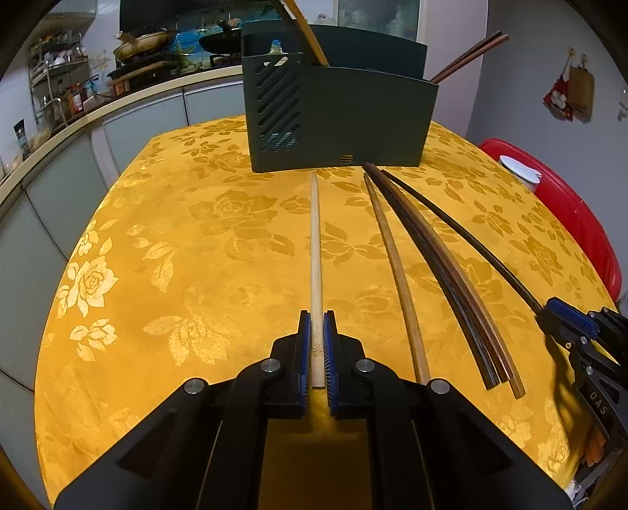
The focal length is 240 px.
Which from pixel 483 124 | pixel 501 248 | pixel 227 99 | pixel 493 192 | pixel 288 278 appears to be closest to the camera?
pixel 288 278

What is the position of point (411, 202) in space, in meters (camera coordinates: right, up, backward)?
(0.096, 0.057, -0.218)

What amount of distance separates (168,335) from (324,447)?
0.348 ft

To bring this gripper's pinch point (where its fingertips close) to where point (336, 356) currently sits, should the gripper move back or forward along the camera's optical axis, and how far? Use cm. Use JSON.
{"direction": "back", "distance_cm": 4.7}

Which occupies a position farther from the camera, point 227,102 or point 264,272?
point 227,102

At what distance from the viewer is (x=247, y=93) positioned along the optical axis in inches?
7.09

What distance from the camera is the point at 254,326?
0.130 metres

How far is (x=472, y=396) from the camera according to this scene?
9.9 cm

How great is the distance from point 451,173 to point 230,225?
0.925ft

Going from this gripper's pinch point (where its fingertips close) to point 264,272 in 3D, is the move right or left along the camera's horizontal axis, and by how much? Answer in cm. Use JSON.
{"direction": "left", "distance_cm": 3.2}

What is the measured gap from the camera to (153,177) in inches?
9.92

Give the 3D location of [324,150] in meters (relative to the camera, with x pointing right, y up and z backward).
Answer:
(0.012, 0.118, -0.241)

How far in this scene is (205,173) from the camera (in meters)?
0.248

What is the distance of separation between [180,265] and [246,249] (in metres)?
0.051

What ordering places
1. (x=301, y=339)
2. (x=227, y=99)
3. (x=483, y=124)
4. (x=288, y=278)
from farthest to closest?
(x=483, y=124)
(x=227, y=99)
(x=288, y=278)
(x=301, y=339)

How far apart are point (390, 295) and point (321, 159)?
0.569 ft

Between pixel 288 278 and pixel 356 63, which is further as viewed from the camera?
pixel 356 63

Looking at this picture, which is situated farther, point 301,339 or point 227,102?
point 227,102

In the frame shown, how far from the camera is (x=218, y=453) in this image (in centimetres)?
3.9

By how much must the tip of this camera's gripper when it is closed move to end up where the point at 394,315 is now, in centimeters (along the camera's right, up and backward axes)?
(4.9, 0.2, -0.6)

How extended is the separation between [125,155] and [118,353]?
3.262 ft

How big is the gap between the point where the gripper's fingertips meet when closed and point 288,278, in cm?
3.6

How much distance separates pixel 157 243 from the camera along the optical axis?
0.172m

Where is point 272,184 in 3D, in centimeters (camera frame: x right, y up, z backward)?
(-4.0, 7.4, -22.8)

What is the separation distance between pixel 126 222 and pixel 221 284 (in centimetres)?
14.9

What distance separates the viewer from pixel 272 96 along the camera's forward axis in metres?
0.186

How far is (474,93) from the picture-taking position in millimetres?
618
